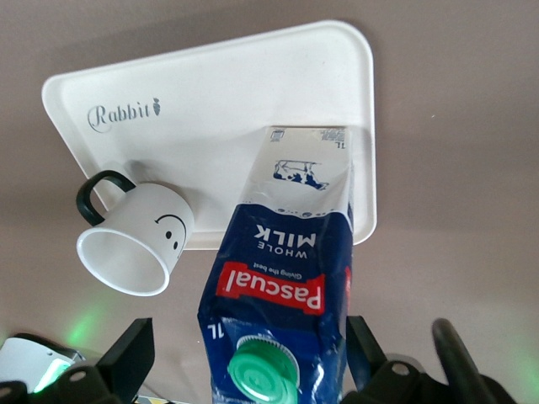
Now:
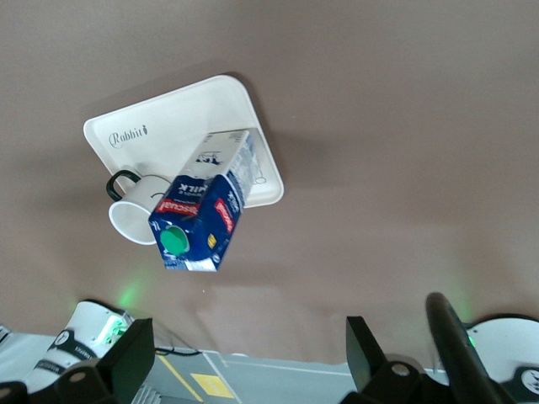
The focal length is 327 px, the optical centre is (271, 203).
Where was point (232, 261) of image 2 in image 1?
hidden
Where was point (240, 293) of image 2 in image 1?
hidden
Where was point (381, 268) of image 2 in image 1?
[471, 341]
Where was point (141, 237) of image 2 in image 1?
[126, 283]
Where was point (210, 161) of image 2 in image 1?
[302, 179]
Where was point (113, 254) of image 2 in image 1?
[69, 284]
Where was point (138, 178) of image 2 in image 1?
[131, 186]
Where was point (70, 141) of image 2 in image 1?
[15, 111]
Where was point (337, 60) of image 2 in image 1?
out of view
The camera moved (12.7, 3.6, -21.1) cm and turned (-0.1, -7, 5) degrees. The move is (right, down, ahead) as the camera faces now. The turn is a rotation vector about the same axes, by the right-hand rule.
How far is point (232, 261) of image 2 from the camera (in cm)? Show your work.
In image 1: hidden, so can't triangulate
Depth ≈ 69.4 cm
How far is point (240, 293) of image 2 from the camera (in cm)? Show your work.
In image 1: hidden, so can't triangulate
Depth ≈ 76.3 cm
